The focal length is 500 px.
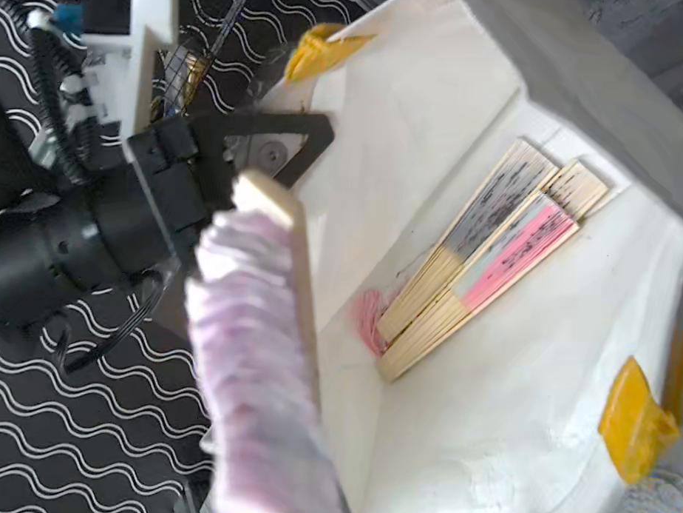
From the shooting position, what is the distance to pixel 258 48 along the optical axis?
2.232 feet

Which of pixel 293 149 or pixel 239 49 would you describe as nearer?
pixel 293 149

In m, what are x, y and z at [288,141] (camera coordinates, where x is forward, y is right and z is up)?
(0.289, -0.032, 0.065)

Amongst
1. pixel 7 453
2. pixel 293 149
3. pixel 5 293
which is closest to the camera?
pixel 5 293

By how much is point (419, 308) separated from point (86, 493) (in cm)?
55.2

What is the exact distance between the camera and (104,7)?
0.237m

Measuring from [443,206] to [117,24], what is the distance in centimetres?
26.6

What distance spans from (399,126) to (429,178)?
4.9 cm

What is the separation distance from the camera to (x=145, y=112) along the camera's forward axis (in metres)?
0.248

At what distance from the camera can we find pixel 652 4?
46.3cm

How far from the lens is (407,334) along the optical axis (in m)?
0.448

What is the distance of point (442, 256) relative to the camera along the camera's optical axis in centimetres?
42.1

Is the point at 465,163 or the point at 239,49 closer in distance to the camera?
the point at 465,163

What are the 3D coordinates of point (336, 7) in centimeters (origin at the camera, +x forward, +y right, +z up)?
(72.2, -0.9, 35.1)

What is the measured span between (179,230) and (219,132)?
5.4cm

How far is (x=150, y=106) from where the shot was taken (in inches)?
9.90

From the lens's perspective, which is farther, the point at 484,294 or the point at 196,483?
the point at 196,483

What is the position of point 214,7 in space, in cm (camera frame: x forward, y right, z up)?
(64.0, -17.4, 31.7)

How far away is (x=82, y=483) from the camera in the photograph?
26.78 inches

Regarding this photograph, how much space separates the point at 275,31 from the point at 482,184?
438 mm

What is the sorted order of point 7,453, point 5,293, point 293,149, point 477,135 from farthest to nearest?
point 7,453 > point 477,135 > point 293,149 > point 5,293

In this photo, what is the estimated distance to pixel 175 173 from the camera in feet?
0.760

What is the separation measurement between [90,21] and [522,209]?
0.995 feet
